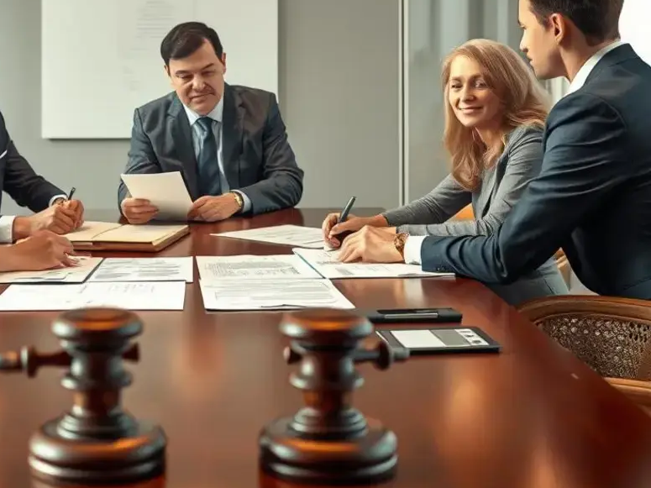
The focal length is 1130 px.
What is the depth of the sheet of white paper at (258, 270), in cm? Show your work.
Opposite edges: (197, 269), (311, 267)
True size ≈ 25.6 cm
Apparent size = √((311 − 197)² + (269 − 267)²) = 114 px
Depth = focal length × true size ÷ apparent size = 1130 × 25.6 ÷ 114 = 253.8 cm
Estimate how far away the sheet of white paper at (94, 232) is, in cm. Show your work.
Opposite edges: (75, 245), (116, 222)
True size ≈ 13.3 cm
Apparent size = √((116 − 75)² + (245 − 222)²) = 47 px
Depth = focal length × true size ÷ apparent size = 1130 × 13.3 ÷ 47 = 319.8 cm
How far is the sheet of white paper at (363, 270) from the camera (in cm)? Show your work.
Opposite edges: (294, 253), (453, 277)
True size ≈ 36.1 cm
Apparent size = √((453 − 294)² + (277 − 253)²) = 161 px
Depth = focal length × true size ÷ apparent size = 1130 × 36.1 ÷ 161 = 253.4 cm
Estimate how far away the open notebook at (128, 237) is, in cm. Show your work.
Opposite edges: (67, 235), (185, 235)
True size ≈ 31.2 cm
Apparent size = 185 − 67 = 118 px
Depth = focal length × true size ÷ apparent size = 1130 × 31.2 ÷ 118 = 298.8 cm
